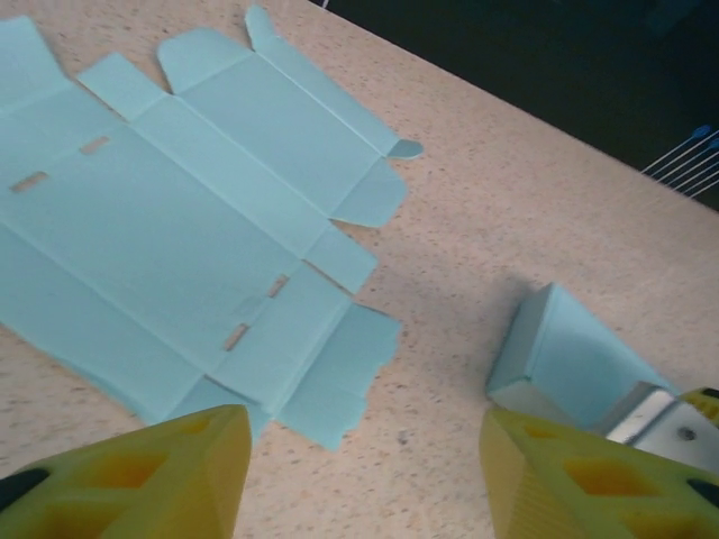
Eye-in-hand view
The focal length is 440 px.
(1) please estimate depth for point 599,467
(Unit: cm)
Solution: 7.0
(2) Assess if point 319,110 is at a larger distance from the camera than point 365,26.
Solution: No
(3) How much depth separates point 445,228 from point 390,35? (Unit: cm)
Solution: 9.7
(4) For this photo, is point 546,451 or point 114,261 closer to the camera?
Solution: point 546,451
